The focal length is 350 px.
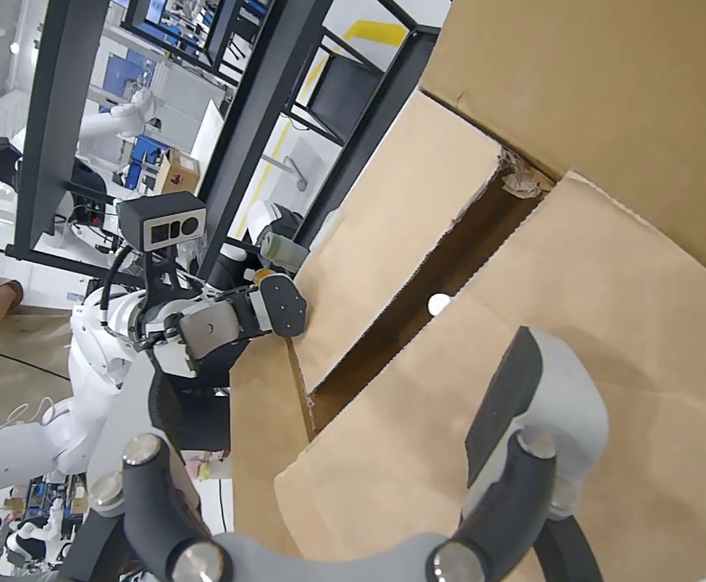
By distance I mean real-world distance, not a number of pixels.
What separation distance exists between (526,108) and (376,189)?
0.410ft

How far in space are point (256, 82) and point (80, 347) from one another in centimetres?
67.9

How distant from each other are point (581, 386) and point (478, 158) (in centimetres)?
15.7

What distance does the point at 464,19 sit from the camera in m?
0.23

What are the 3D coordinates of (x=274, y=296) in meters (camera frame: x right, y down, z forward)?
(-0.072, 0.010, 0.319)

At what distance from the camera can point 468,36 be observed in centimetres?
22.3

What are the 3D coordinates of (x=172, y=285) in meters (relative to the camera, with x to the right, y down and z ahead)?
(-0.172, -0.001, 0.330)

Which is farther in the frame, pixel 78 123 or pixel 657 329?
pixel 78 123

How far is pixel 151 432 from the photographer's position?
8.1 cm

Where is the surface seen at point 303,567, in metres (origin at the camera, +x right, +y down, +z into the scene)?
(-0.009, 0.047, 0.055)

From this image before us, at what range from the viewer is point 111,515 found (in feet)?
0.23

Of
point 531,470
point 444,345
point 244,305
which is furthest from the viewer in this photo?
point 244,305

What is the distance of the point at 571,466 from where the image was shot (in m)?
0.07

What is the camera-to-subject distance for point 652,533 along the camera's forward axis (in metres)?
0.10

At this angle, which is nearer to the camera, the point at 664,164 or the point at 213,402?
the point at 664,164

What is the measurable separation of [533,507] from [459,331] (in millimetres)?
103

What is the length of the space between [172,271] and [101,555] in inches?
11.78

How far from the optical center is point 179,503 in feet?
0.22

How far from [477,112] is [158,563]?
243mm

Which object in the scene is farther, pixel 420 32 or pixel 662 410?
pixel 420 32

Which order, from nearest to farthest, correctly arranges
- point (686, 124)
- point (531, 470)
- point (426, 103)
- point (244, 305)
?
point (531, 470)
point (686, 124)
point (426, 103)
point (244, 305)

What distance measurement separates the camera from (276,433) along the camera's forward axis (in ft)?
0.95

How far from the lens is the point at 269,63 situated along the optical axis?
2.419 feet
